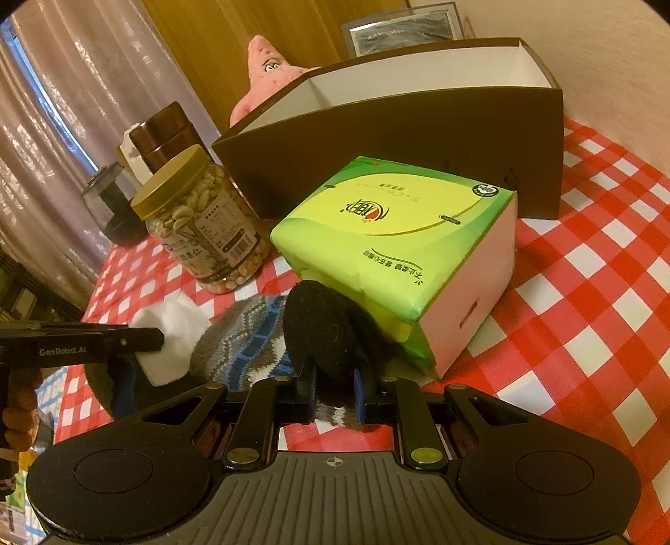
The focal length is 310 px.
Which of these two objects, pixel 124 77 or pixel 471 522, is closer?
pixel 471 522

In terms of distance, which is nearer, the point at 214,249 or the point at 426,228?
the point at 426,228

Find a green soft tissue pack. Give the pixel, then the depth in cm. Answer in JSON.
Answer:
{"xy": [401, 247], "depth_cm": 14.5}

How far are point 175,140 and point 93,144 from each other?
1223mm

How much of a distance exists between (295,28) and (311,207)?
21.54 inches

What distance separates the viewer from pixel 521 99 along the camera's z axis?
152 mm

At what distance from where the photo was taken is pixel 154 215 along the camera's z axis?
0.249 meters

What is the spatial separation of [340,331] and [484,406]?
0.236 ft

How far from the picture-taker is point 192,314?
0.254 metres

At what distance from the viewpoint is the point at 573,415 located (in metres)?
0.130

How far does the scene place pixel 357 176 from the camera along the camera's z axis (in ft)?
0.673

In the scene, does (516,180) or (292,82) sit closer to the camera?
(516,180)

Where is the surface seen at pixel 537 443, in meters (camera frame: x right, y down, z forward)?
(0.050, 0.038, 0.058)

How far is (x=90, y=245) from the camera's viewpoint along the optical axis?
1.418m

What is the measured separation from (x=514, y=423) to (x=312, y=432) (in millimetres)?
147

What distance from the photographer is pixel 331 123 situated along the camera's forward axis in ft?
0.765

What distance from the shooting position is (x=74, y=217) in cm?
126.7

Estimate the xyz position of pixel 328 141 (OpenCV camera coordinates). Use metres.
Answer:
(-0.005, -0.128, 0.251)
